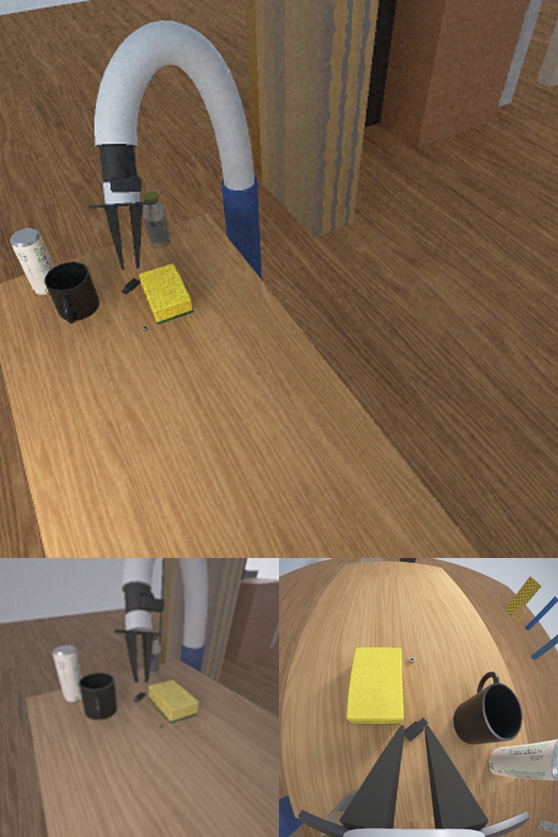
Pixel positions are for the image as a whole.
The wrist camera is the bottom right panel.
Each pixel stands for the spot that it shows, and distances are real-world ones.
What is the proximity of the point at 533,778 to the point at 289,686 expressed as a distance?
419mm

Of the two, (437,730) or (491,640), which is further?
(491,640)

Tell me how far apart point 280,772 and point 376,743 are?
1159mm

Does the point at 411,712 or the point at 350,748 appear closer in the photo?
the point at 350,748

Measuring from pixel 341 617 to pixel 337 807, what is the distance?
35.6 cm

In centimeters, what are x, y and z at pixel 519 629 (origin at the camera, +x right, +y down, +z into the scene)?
(188.3, -125.1, 186.7)

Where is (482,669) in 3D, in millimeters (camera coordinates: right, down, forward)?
(140, -62, 278)

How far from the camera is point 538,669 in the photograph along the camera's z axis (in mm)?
1573

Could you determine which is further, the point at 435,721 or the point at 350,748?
the point at 435,721

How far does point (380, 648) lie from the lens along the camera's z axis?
19.6cm

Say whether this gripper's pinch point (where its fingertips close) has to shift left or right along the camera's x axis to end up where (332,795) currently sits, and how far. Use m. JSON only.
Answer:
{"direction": "left", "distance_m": 0.124}

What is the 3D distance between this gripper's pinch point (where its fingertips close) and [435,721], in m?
0.063

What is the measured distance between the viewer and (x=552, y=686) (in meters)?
1.579

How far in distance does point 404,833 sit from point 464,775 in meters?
0.206

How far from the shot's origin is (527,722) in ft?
3.809

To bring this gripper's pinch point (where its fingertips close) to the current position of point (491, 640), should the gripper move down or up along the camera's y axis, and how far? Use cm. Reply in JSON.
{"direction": "up", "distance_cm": 19.7}

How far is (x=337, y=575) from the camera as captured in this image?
1.071ft

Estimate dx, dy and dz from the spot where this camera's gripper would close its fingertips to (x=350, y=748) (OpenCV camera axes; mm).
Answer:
(-94, 35, 13)

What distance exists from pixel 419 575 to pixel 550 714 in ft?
7.245

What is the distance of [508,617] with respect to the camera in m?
1.912

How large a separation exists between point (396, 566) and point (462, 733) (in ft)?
2.264

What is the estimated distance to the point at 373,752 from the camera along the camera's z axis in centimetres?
18.1

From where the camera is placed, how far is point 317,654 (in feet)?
0.688

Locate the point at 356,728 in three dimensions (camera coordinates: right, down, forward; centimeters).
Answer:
(-9.1, 4.5, 18.7)

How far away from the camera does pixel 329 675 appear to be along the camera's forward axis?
20.3 cm
